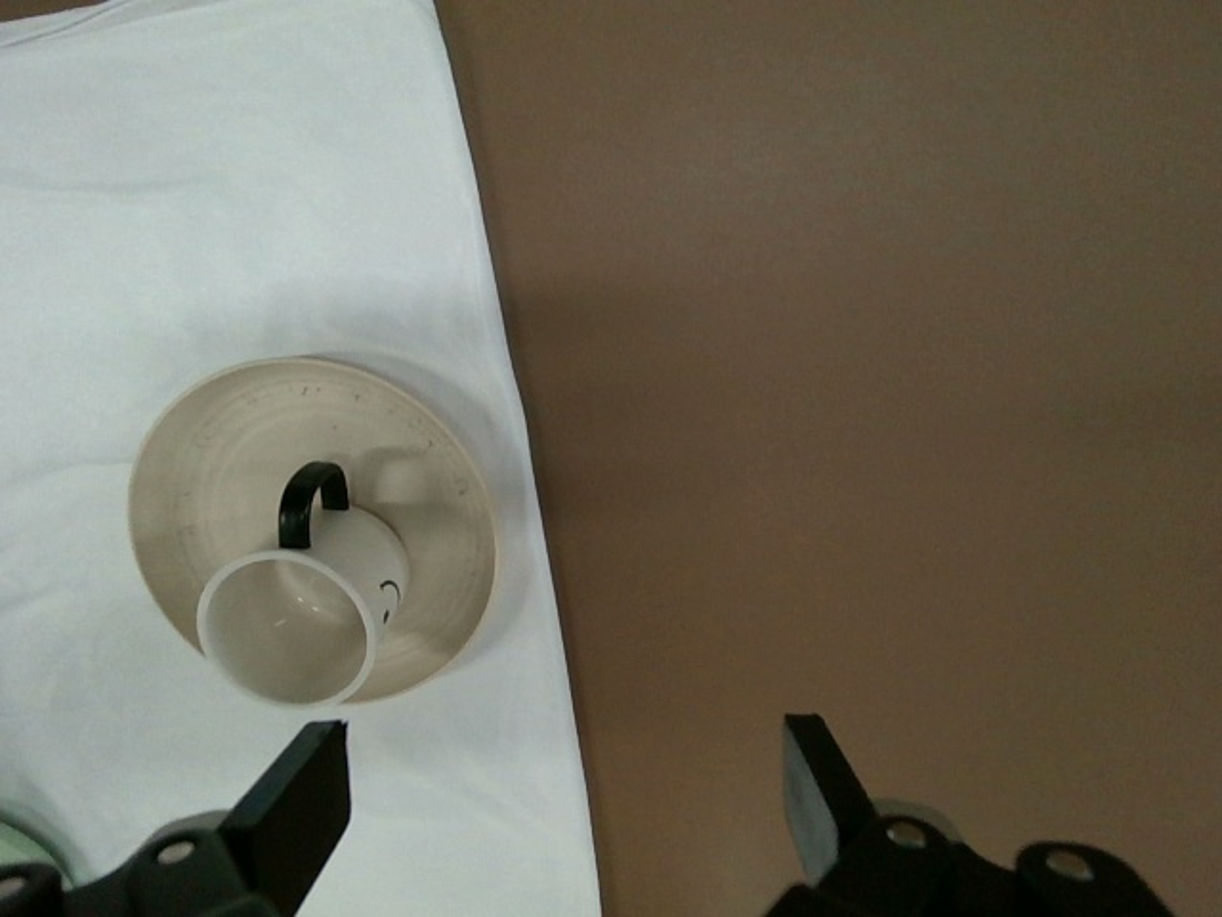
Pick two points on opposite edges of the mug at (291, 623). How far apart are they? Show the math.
Real size ≈ 11.9 cm
Endpoints: (240, 687), (377, 518)
Apparent size = √((377 - 240)² + (687 - 518)²) = 218 px
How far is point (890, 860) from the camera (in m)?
0.10
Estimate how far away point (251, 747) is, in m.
0.52
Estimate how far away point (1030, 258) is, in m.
0.41
